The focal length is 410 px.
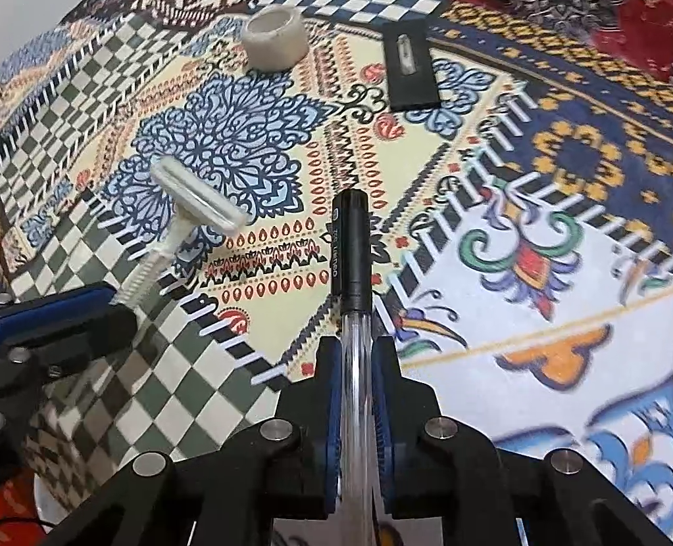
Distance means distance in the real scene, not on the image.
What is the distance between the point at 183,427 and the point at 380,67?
0.630 feet

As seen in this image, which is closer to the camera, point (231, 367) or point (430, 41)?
point (231, 367)

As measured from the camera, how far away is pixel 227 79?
0.223 m

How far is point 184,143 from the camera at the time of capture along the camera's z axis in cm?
20.2

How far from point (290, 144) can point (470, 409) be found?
0.137m

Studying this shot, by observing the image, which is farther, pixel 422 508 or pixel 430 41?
pixel 430 41

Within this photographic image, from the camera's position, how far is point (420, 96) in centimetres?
17.4

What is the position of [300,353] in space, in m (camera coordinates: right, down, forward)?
(-0.013, 0.029, 0.142)

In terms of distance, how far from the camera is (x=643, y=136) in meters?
0.141

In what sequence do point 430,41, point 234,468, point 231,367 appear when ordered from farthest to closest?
1. point 430,41
2. point 231,367
3. point 234,468

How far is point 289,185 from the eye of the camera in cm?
17.3

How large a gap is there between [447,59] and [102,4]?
534 millimetres

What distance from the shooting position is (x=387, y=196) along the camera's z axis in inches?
6.26

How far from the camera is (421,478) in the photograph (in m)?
0.070

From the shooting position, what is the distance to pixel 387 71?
186 millimetres

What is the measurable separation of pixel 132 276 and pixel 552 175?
0.171 m

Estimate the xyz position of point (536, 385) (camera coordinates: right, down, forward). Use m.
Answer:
(0.065, 0.038, 0.118)

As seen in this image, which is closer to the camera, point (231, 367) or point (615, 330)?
point (615, 330)

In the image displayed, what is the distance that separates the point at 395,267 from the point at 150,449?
121 millimetres

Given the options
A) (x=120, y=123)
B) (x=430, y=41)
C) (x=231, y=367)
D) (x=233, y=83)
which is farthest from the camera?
(x=120, y=123)

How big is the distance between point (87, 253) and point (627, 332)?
24.7cm

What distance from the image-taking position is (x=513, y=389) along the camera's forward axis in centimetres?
12.0

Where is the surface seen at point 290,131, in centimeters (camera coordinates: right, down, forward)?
(-2.2, -6.8, 18.6)
